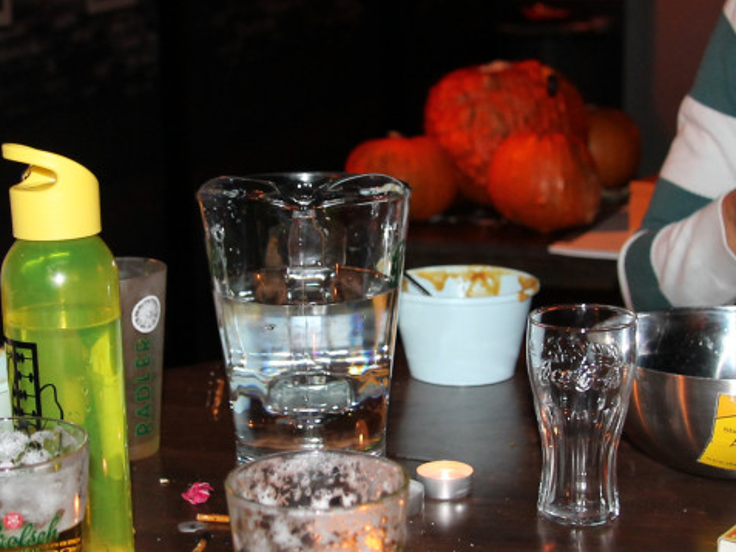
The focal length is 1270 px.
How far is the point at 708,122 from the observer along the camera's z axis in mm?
2206

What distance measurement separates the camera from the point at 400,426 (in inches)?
57.2

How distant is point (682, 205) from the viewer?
7.10 feet

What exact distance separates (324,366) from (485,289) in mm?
407

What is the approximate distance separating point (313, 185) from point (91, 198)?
1.38 ft

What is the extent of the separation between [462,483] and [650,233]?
3.31 ft

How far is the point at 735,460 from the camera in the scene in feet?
4.04

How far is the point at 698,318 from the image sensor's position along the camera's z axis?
4.89 feet

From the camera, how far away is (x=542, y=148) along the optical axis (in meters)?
3.13

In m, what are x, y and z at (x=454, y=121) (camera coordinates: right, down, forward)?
(0.23, -0.41, 3.37)

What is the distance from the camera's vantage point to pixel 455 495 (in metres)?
1.23

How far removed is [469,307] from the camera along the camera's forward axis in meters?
1.57

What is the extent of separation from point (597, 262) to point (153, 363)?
179 centimetres

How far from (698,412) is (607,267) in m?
1.76

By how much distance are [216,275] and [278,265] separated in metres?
0.07

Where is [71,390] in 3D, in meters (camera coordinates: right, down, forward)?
(-0.25, 0.10, 1.05)

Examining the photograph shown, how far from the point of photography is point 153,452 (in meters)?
1.39

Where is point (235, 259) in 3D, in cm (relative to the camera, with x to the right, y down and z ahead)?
(-14, -2, 138)
